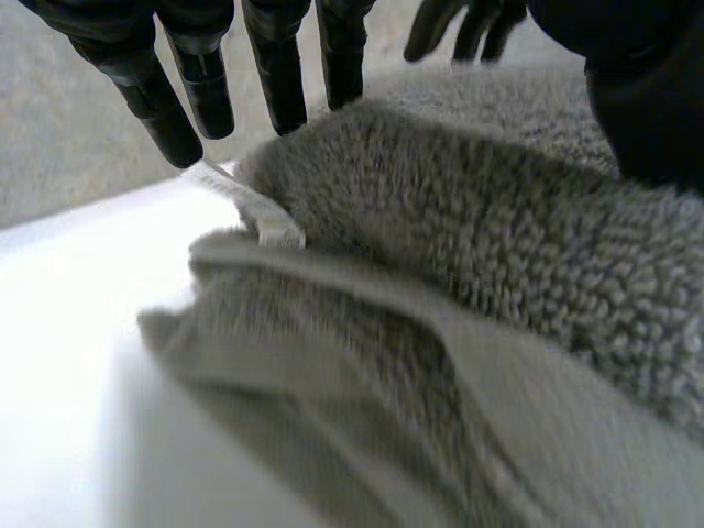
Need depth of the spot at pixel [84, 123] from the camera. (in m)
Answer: About 0.536 meters.
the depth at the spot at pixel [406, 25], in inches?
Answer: About 30.4 inches.
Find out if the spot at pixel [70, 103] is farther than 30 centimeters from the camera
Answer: Yep.
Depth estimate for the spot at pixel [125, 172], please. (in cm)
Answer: About 57.7 centimeters.
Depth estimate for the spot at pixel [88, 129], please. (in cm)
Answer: About 54.0 centimeters.
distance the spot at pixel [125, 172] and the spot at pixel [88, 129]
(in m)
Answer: About 0.066 meters.
